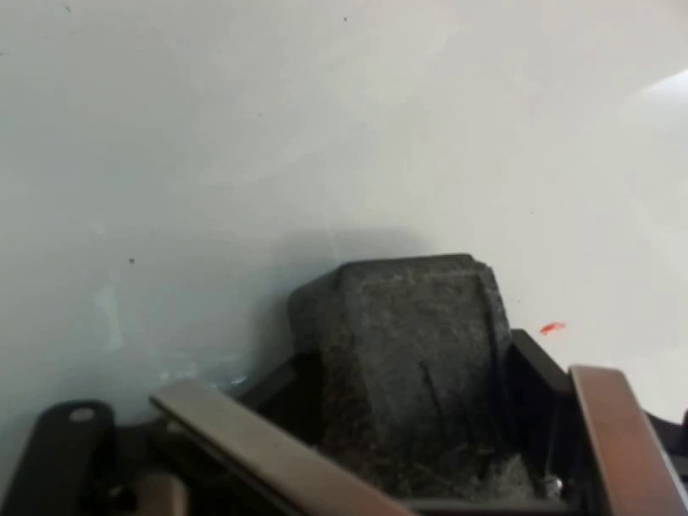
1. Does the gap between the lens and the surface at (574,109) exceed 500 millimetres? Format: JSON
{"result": false}
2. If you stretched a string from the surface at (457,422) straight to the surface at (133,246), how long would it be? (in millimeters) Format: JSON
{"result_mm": 86}
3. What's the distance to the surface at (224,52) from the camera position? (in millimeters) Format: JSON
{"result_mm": 178}
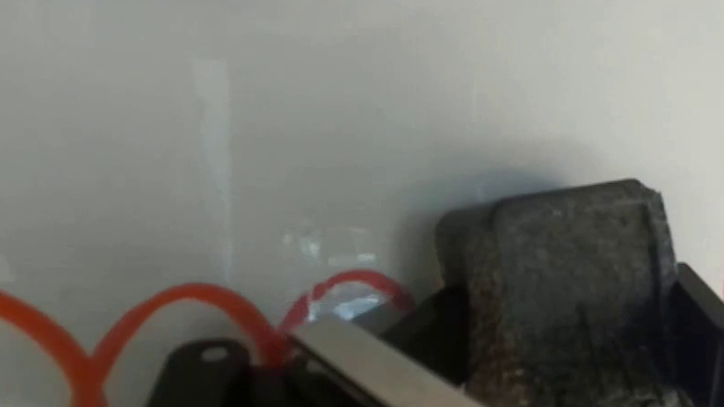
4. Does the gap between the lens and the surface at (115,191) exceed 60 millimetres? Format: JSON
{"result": true}
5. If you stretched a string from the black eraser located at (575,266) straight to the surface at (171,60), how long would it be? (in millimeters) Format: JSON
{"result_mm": 94}
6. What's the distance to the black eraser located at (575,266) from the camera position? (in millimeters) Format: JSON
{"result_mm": 134}
